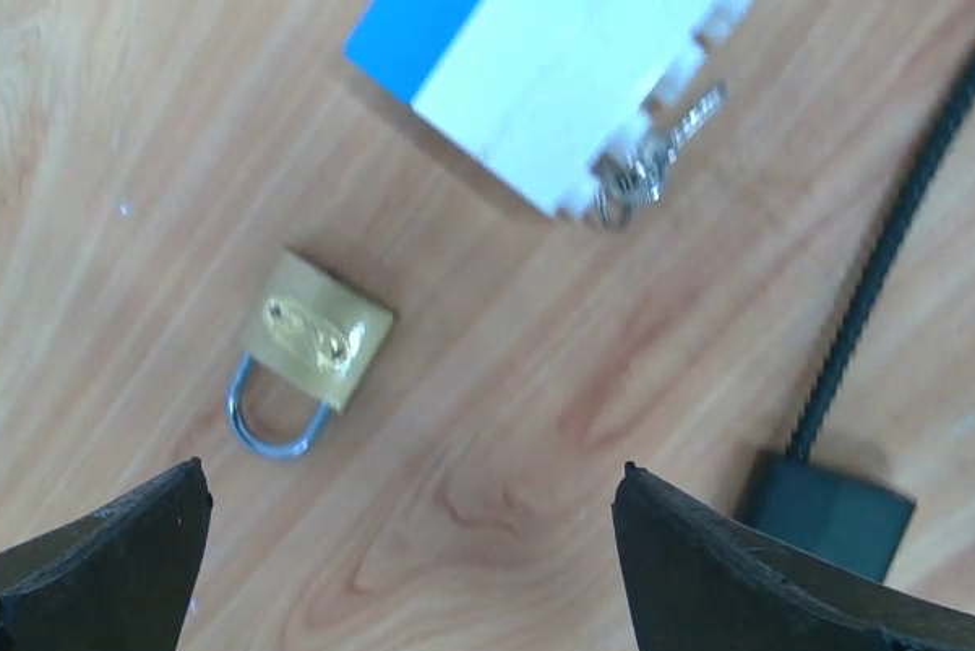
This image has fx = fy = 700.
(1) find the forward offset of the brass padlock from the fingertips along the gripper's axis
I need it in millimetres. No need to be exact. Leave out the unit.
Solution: 51
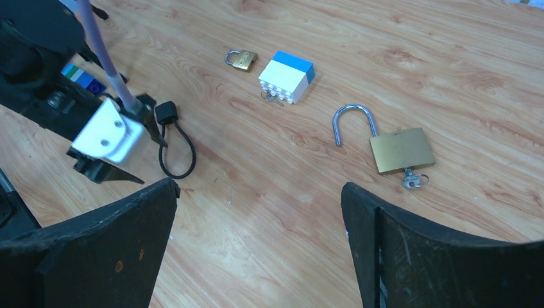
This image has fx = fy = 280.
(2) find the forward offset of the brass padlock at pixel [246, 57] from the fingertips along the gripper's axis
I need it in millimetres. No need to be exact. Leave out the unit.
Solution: 346
